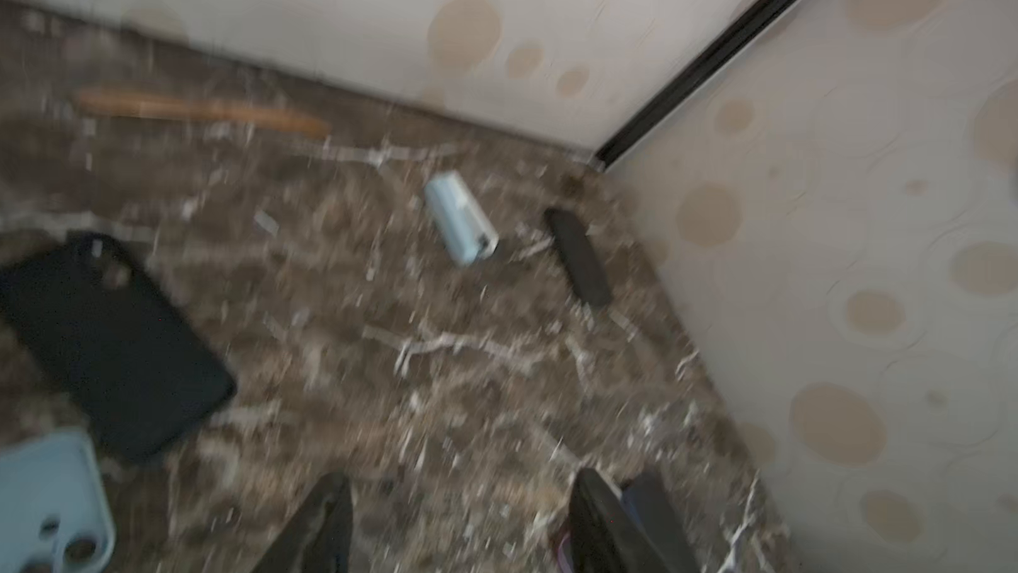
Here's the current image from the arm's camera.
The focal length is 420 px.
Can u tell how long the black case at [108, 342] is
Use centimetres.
15

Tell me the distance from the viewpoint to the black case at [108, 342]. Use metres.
0.28

